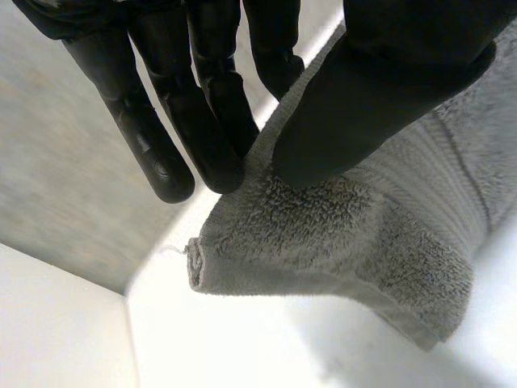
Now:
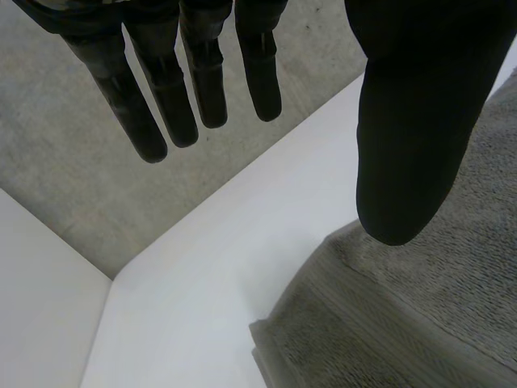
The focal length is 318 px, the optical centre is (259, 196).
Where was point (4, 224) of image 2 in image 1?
[24, 275]
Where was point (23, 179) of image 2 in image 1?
[22, 232]
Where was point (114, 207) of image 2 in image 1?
[110, 235]
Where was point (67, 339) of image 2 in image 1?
[113, 351]
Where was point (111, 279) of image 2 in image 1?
[122, 294]
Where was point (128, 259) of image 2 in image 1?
[132, 275]
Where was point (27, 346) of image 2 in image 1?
[89, 363]
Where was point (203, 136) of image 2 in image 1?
hidden
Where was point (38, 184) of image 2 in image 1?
[37, 233]
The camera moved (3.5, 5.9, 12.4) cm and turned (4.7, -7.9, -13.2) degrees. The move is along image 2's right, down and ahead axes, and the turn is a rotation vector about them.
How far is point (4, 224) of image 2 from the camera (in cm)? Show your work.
Match in image 1: (24, 275)
Lens distortion: small
Without the rotation = (24, 275) rotated by (-4.7, 7.9, 13.2) degrees = (69, 247)
Parallax in x = 69 - 4 = 65 px
Pixels from centre = 69 - 259 = -190 px
Depth = (focal length * move right - pixels from centre * move ahead) / parallax = (318 * 3.5 - (-190) * 12.4) / 65 = (1113 - (-2356)) / 65 = 3469 / 65 = 53.4 cm
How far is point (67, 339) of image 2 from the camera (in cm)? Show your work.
Match in image 1: (113, 351)
Lens distortion: small
Without the rotation = (113, 351) rotated by (-4.7, 7.9, 13.2) degrees = (125, 342)
Parallax in x = 125 - 67 = 58 px
Pixels from centre = 125 - 259 = -134 px
Depth = (focal length * move right - pixels from centre * move ahead) / parallax = (318 * 3.5 - (-134) * 12.4) / 58 = (1113 - (-1661.6)) / 58 = 2774.6 / 58 = 47.8 cm
